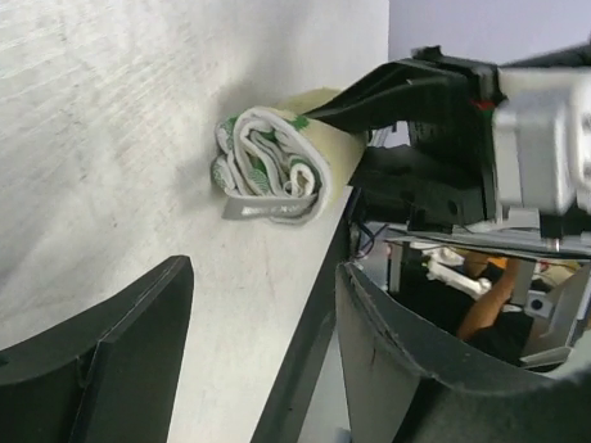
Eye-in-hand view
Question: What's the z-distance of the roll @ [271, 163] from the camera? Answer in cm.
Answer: The camera is 24.6cm from the roll @ [271, 163].

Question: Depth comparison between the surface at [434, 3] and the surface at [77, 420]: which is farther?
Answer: My answer is the surface at [434, 3].

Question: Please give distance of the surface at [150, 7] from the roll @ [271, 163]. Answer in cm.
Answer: Just about 8.9cm.

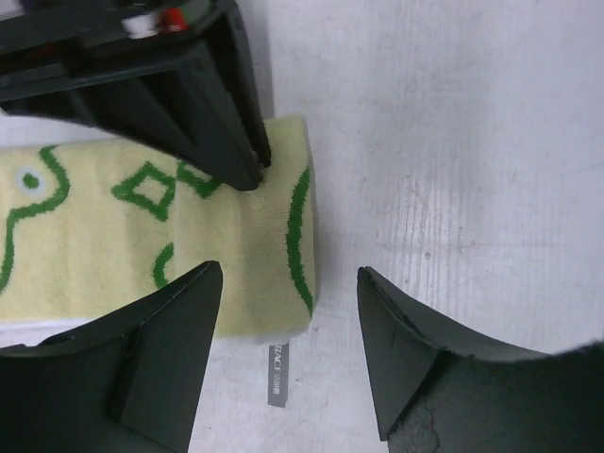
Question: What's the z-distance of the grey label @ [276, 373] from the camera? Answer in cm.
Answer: The camera is 24.2cm from the grey label @ [276, 373].

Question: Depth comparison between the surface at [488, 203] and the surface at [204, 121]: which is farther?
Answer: My answer is the surface at [488, 203].

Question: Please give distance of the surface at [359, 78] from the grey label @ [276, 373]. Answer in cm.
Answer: Just about 19.2cm.

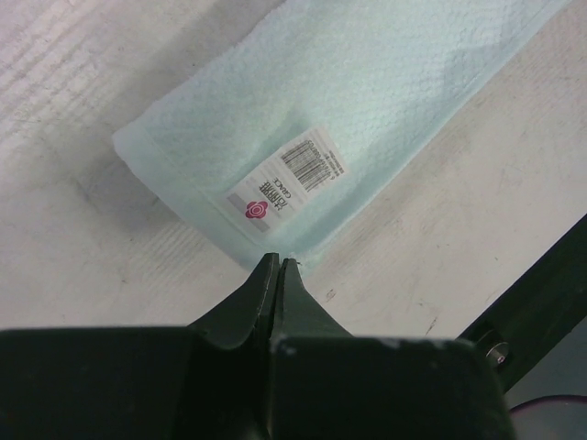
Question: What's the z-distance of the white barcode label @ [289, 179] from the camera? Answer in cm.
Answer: The camera is 16.4cm from the white barcode label @ [289, 179].

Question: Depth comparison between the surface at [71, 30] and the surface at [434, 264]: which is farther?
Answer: My answer is the surface at [434, 264].

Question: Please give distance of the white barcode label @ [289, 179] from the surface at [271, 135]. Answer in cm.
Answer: Just about 2.1cm.

